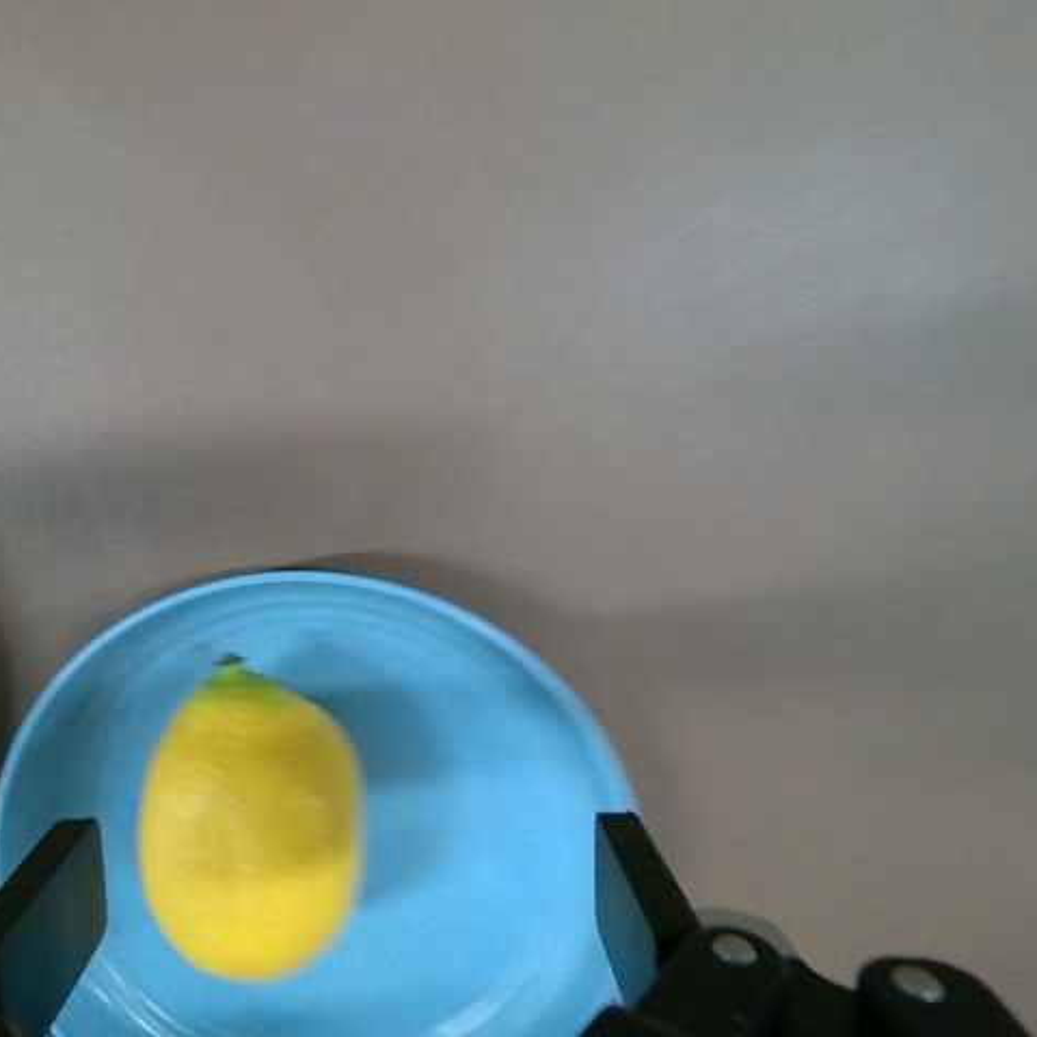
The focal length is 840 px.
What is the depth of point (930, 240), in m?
0.235
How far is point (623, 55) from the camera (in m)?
0.231
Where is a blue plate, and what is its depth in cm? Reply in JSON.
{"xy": [472, 938], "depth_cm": 27.0}
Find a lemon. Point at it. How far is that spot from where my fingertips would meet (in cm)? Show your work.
Where the fingertips would meet: pixel (352, 826), depth ≈ 16.4 cm
Lemon: pixel (251, 819), depth ≈ 21.0 cm
Forward = object depth - fingertip depth = 21.0 - 16.4 = 4.6 cm
Right of the fingertips ≈ -2.8 cm
Down from the fingertips ≈ 1.5 cm
Distance = √(forward² + right² + down²) = √(4.6² + (-2.8)² + 1.5²) = 5.6 cm
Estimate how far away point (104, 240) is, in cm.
24.7
